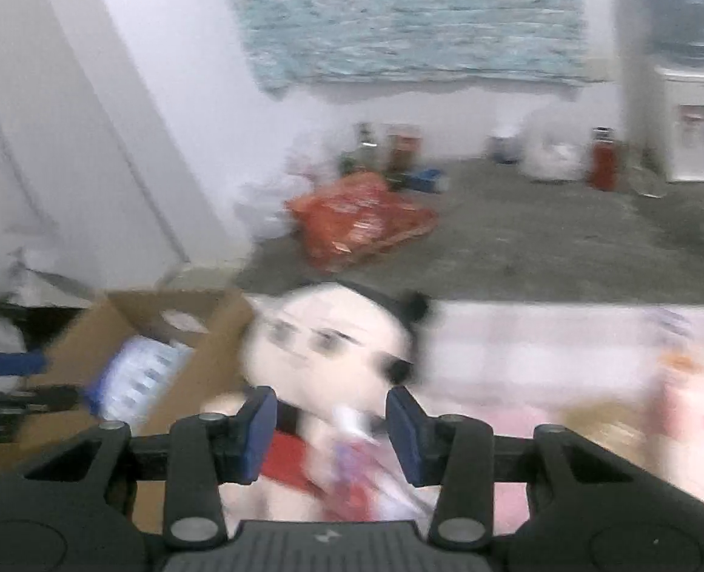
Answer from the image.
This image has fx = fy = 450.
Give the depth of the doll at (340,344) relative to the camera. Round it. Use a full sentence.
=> The doll at (340,344) appears at a camera distance of 0.4 m.
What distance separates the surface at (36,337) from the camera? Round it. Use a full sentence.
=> The range from the camera to the surface at (36,337) is 1.4 m.
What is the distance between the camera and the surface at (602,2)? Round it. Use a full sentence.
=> The surface at (602,2) appears at a camera distance of 1.2 m.
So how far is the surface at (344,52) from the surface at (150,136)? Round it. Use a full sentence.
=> The real-world distance between the surface at (344,52) and the surface at (150,136) is approximately 0.8 m.
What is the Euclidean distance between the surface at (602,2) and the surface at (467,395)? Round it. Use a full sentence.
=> The actual distance between the surface at (602,2) and the surface at (467,395) is close to 1.5 m.
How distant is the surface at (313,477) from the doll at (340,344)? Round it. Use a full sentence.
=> Measured point to point, the doll at (340,344) and the surface at (313,477) are 0.1 m apart.
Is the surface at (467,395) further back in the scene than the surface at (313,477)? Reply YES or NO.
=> YES
